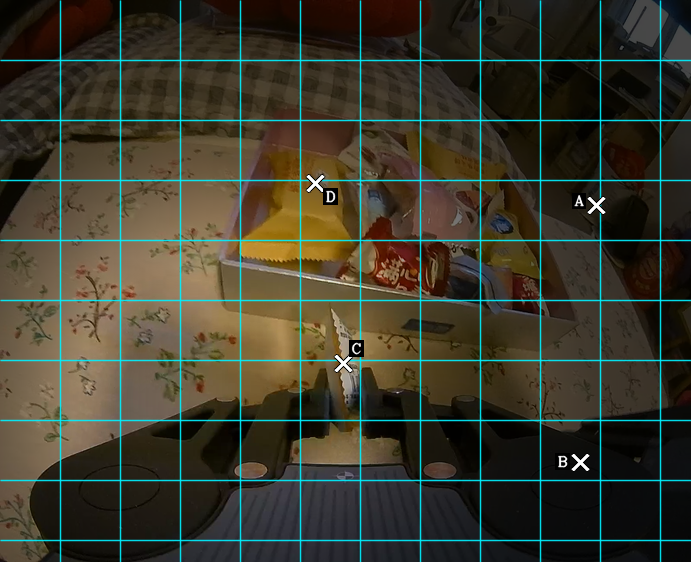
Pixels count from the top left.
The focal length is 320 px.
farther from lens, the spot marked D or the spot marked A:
the spot marked A
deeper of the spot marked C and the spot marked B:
the spot marked C
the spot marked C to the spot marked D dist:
13 cm
